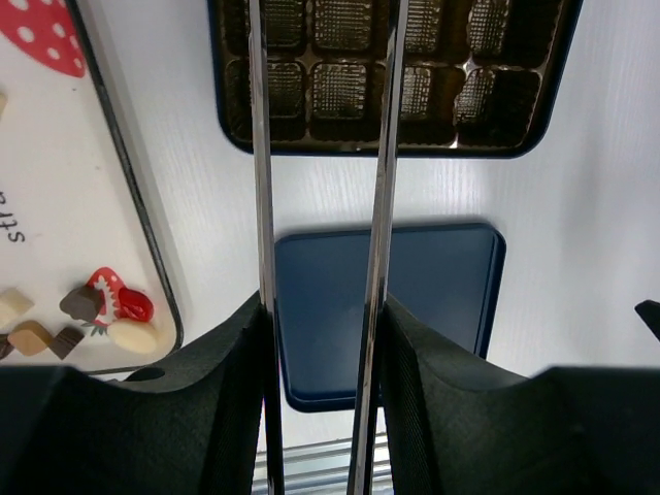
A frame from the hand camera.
Measured point to point, the strawberry tray located at (72,206) and the chocolate located at (66,342) are 0.12 meters apart.
As the crow flies, pixel (142,112) to pixel (18,455) is 0.27 meters.
In this image, the depth of the strawberry tray located at (72,206) is roughly 0.28 meters.
Between pixel (27,91) and the chocolate located at (66,342), the lens is nearest to pixel (27,91).
Measured from the camera, pixel (422,97) is 0.24 meters away.
Of pixel (142,112) and pixel (404,202), the one farther from the camera is pixel (404,202).
